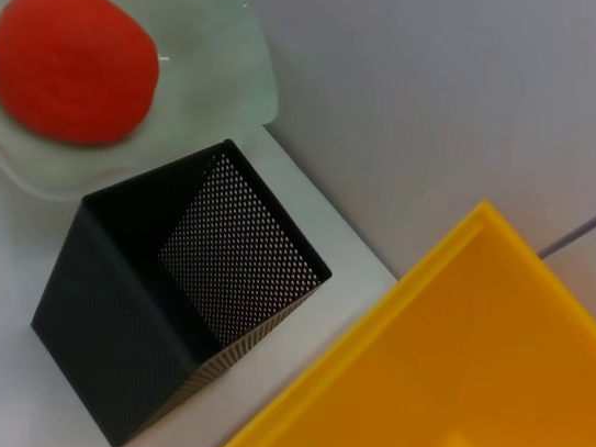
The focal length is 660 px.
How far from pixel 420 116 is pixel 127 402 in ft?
0.73

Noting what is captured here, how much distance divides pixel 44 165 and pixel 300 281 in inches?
6.29

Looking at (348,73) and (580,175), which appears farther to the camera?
(348,73)

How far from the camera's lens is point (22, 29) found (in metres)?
0.32

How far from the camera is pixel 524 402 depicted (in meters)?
0.37

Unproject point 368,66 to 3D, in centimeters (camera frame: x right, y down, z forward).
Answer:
(4.1, -9.2, 39.0)

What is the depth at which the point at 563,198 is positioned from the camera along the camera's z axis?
1.123 ft

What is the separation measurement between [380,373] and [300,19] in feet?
0.72

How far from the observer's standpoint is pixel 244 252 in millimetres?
301

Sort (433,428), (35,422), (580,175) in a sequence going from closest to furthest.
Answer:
(35,422)
(580,175)
(433,428)

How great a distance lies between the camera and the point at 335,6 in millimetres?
389

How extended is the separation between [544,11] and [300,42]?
0.510ft

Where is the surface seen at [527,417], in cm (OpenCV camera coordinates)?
(12.5, 10.6, 36.8)

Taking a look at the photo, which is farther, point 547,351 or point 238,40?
point 238,40

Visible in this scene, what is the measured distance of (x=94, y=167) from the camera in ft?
1.20

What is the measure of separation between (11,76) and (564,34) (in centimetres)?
26.5

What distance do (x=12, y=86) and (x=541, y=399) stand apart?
0.32 meters

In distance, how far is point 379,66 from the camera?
0.39m

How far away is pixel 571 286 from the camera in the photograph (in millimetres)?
362

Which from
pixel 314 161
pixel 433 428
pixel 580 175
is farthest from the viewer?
pixel 314 161

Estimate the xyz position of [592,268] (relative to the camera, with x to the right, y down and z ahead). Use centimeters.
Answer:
(15.3, 2.3, 35.0)

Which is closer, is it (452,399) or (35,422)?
(35,422)

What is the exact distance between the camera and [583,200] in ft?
1.10
